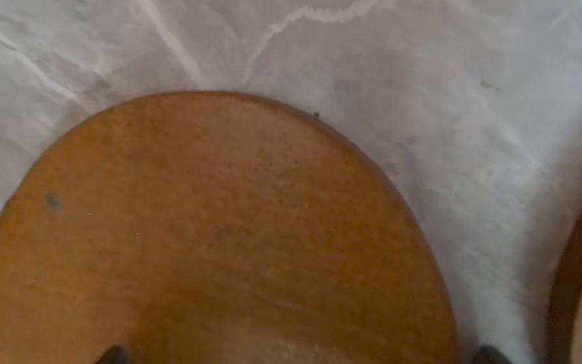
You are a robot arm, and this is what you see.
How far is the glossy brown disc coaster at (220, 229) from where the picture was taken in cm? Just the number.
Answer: 9.4
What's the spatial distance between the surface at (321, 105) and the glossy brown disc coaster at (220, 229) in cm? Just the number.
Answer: 3.3
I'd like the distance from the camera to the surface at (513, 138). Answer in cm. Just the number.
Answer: 9.0
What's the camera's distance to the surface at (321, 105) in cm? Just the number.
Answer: 9.6
